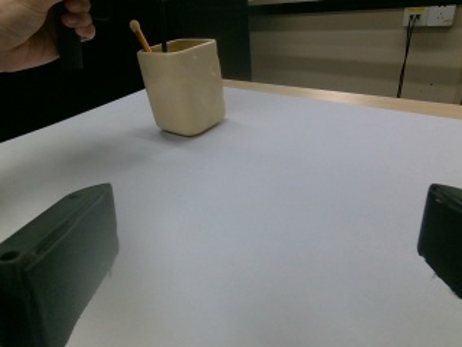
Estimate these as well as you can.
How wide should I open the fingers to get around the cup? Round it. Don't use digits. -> Ten centimetres.
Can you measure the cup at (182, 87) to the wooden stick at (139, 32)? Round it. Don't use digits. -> Ten centimetres.
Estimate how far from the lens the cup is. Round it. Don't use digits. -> Thirty-eight centimetres.
